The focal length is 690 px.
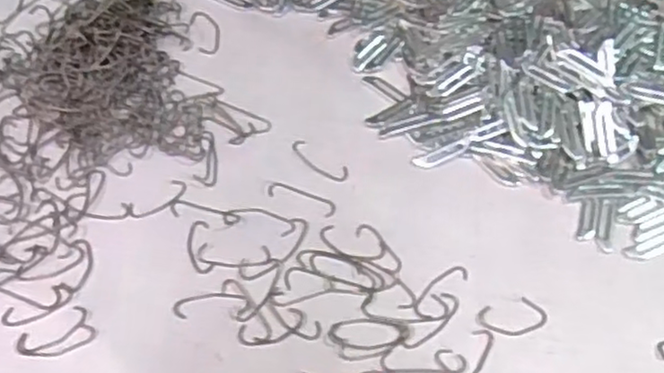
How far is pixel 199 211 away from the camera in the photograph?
15.87 inches

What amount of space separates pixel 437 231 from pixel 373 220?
3.8cm

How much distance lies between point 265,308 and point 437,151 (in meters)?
0.148

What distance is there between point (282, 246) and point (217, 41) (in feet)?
0.518

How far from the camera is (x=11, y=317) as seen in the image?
0.360 m

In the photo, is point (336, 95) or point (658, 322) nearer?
point (658, 322)

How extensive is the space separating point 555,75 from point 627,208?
0.318 ft

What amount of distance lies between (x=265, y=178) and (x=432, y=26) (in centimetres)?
16.3

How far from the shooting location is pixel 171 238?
393 millimetres

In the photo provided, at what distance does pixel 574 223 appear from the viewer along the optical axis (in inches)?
16.33

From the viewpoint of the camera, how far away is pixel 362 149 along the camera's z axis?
0.432m

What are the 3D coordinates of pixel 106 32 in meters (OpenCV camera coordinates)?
(-0.144, -0.098, 0.438)

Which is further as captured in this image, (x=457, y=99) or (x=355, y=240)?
(x=457, y=99)

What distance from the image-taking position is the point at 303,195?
0.414 meters

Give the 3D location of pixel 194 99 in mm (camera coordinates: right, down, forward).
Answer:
(-89, -56, 441)

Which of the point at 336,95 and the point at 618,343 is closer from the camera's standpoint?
the point at 618,343

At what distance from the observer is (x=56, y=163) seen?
1.350 feet

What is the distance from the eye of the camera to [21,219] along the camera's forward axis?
0.393m

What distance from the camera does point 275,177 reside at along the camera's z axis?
417 mm

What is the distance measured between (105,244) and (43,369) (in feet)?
0.245

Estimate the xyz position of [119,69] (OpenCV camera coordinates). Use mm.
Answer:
(-135, -75, 437)
